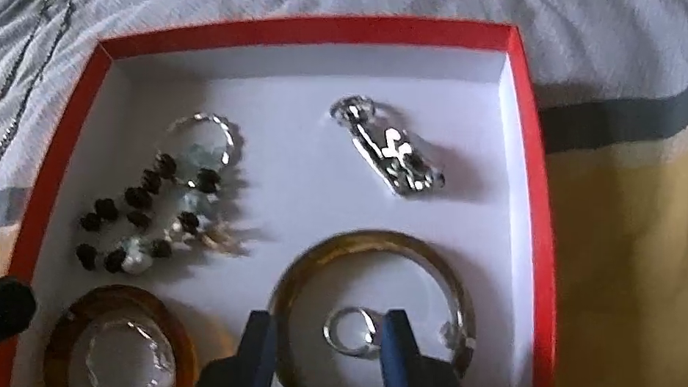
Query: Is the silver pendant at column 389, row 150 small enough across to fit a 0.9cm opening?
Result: No.
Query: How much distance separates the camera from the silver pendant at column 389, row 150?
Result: 18.8cm.
